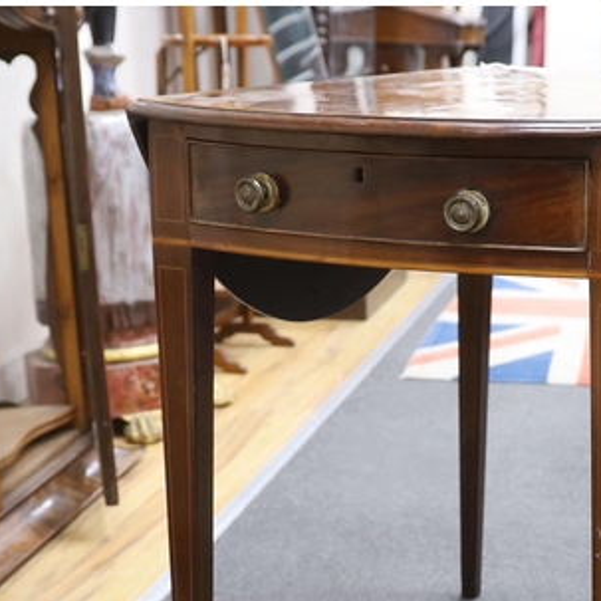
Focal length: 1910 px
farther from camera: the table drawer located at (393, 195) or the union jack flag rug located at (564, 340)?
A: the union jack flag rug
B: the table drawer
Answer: A
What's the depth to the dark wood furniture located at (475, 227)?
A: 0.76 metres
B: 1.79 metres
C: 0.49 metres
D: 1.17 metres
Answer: B
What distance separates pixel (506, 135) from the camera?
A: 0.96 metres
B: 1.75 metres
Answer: B
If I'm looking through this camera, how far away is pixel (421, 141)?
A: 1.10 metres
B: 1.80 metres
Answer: B
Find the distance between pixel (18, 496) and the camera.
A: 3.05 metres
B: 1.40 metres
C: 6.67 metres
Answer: A
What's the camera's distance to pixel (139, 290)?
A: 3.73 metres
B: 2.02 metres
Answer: A
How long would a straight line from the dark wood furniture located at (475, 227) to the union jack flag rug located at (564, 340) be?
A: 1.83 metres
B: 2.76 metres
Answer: B
